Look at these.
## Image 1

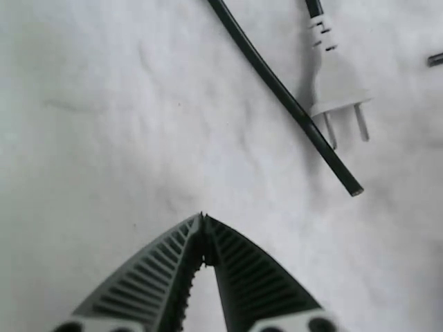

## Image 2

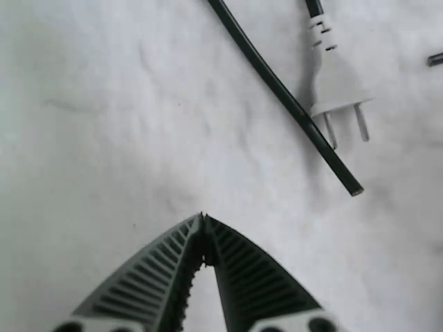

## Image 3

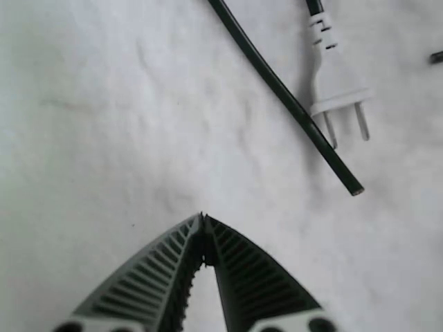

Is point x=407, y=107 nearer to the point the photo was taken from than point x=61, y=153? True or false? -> True.
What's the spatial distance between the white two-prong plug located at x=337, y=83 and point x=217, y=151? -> Close to 0.057 m.
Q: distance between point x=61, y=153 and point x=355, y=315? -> Looks like 0.156 m.
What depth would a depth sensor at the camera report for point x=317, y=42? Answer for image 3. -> Estimated at 0.127 m.
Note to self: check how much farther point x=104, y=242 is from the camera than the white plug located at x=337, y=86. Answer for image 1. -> 0.030 m more distance.
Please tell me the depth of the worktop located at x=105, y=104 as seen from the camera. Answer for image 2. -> Maybe 0.145 m.
